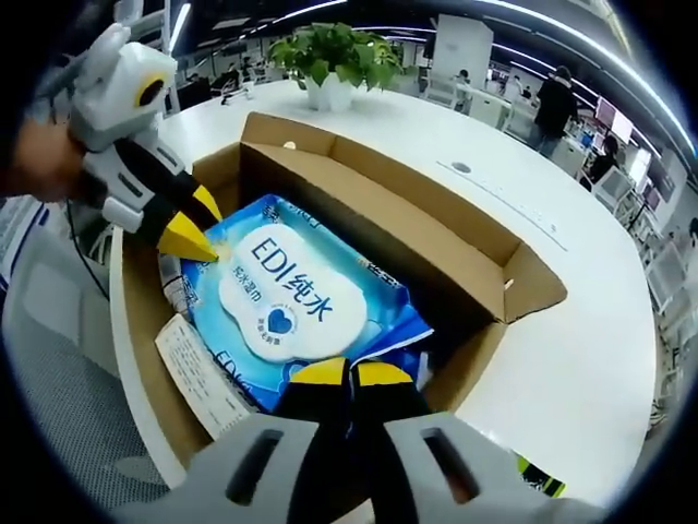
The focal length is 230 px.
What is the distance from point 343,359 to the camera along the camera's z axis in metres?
0.10

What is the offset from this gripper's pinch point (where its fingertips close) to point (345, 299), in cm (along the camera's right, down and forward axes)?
(-1.4, -3.0, 1.0)

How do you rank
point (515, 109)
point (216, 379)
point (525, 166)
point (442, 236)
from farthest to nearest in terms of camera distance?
point (515, 109) > point (525, 166) > point (442, 236) > point (216, 379)

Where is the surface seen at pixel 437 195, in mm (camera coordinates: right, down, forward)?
(103, -73, 248)

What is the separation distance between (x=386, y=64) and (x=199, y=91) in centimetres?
250.7

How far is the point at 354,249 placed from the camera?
0.513ft

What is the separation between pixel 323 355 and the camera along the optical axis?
0.12 m

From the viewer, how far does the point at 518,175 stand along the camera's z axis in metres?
0.41

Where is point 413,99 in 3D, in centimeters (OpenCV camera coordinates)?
(28.7, -70.9, 82.2)

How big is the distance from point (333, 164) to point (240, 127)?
1.443 feet

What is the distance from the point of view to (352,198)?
0.17 meters

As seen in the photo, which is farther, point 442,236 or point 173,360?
point 442,236

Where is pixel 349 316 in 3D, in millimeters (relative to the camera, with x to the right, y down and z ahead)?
(0, 34, 131)

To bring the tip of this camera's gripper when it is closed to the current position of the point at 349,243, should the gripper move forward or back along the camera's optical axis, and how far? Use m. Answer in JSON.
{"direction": "forward", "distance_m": 0.031}

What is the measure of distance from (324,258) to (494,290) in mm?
118

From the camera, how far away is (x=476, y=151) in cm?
45.8

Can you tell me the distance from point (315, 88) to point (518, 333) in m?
0.74

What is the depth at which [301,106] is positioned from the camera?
646 mm

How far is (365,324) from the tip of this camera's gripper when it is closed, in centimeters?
1.7

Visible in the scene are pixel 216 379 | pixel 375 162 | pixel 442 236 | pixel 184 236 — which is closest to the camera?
pixel 216 379

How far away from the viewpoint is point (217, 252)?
159 millimetres

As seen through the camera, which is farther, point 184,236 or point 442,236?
point 442,236

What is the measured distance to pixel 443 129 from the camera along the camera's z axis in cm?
54.4

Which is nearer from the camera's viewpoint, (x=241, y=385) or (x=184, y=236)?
(x=241, y=385)

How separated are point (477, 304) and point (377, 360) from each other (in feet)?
0.19

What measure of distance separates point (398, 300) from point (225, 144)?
0.54 metres

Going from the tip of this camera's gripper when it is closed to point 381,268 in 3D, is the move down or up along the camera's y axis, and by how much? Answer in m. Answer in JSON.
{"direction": "up", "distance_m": 0.049}
